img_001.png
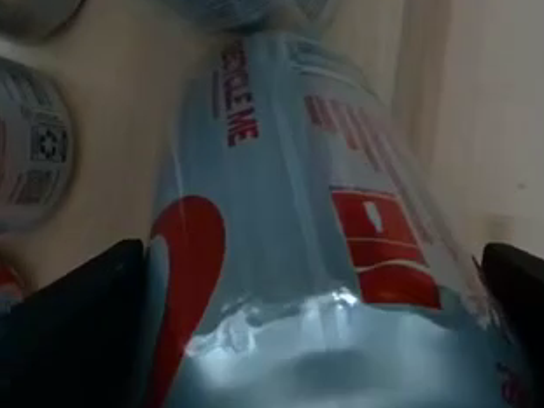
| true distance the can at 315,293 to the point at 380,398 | 1.4 centimeters |
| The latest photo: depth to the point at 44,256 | 20.7 centimeters |
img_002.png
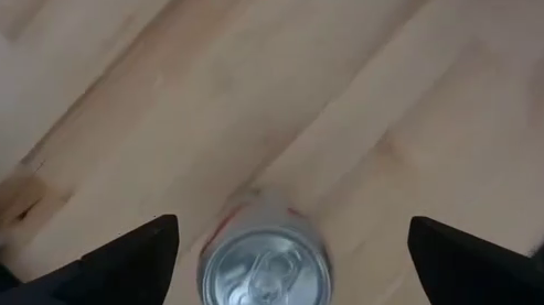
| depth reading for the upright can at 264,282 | 15.5 centimeters |
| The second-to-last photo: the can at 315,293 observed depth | 7.1 centimeters |
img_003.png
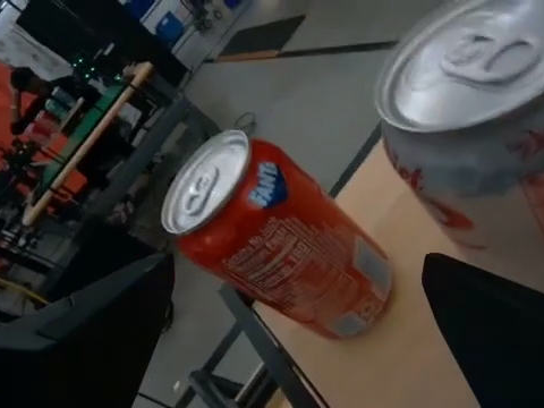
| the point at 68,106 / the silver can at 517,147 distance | 288.6 centimeters |
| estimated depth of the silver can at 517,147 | 9.3 centimeters |
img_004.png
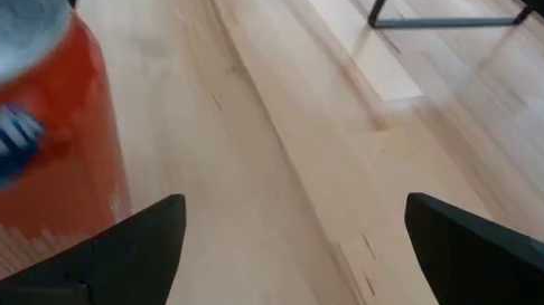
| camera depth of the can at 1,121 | 7.3 centimeters |
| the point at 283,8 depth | 32.4 centimeters |
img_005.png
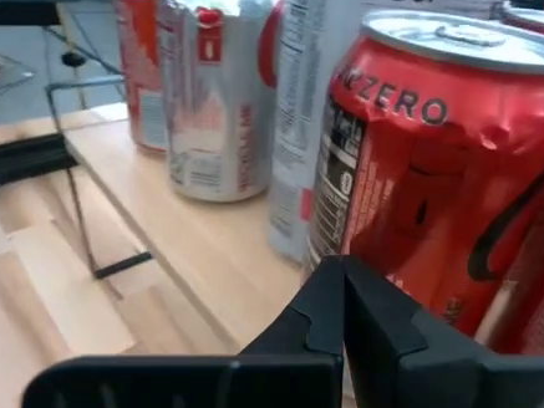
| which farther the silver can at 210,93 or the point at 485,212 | the silver can at 210,93 |
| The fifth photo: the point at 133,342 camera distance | 33.4 centimeters |
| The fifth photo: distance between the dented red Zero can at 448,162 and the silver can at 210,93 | 13.5 centimeters |
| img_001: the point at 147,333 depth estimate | 8.7 centimeters |
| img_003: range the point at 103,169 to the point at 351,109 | 178.7 centimeters |
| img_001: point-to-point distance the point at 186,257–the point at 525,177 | 26.5 centimeters |
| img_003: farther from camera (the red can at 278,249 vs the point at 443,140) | the red can at 278,249 |
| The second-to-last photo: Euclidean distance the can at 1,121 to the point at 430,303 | 19.4 centimeters |
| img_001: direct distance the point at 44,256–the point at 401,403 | 17.0 centimeters |
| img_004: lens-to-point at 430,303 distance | 18.5 centimeters |
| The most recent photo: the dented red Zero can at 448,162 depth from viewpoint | 9.5 centimeters |
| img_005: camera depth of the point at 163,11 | 19.3 centimeters |
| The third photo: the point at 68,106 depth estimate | 249.6 centimeters |
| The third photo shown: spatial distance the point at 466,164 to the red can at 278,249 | 7.7 centimeters |
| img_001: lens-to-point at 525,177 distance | 30.4 centimeters |
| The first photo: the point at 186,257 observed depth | 8.6 centimeters |
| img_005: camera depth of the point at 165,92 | 21.7 centimeters |
